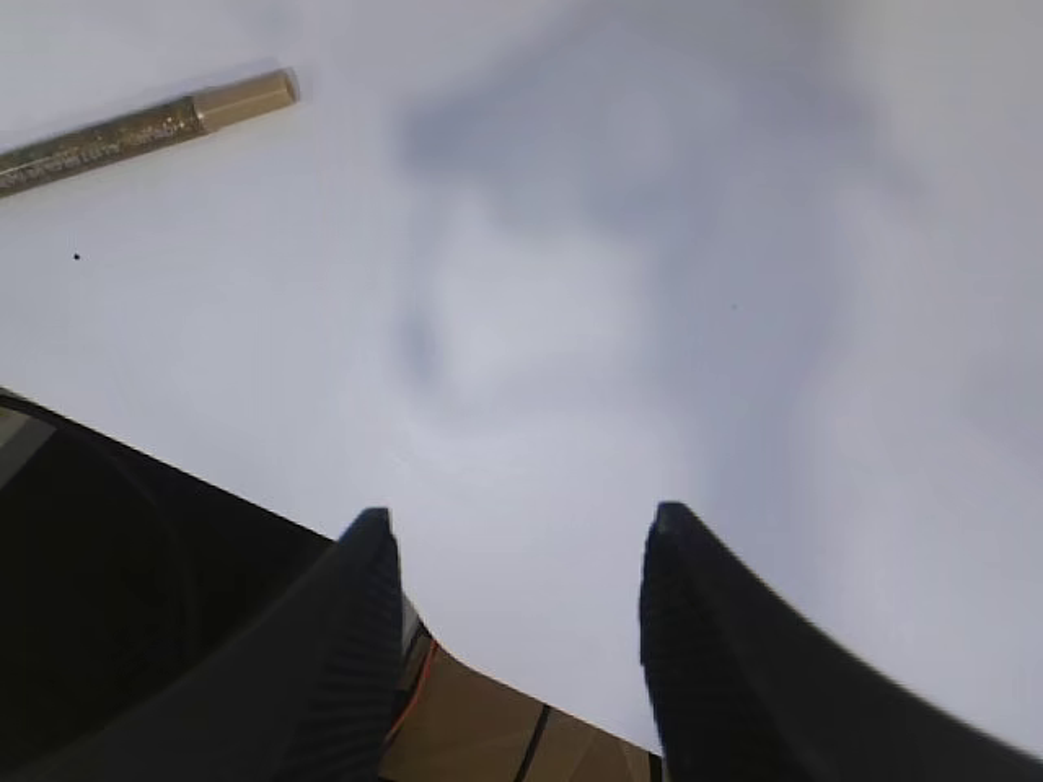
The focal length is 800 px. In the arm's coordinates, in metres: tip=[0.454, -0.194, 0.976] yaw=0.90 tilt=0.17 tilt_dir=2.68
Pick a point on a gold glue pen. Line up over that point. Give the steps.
Gold glue pen: at (149, 129)
Going straight down, the gripper lands at: (524, 301)
Offset right in the picture ≈ -0.130 m
Offset up in the picture ≈ 0.060 m
Picture right, in the arm's axes = (cos(yaw), sin(yaw)) = (cos(0.90), sin(0.90)) = (0.622, 0.783)
Picture up, in the arm's axes = (-sin(yaw), cos(yaw)) = (-0.783, 0.622)
Move = offset right × picture right + offset up × picture up = -0.130 × (0.622, 0.783) + 0.060 × (-0.783, 0.622) = (-0.128, -0.064) m
Goal = tip + move = (0.454, -0.194) + (-0.128, -0.064) = (0.326, -0.258) m
Length of the move = √((-0.128)² + (-0.064)²) = 0.143 m
Lined up already (within 0.02 m)? 0.143 ≥ 0.02, so no
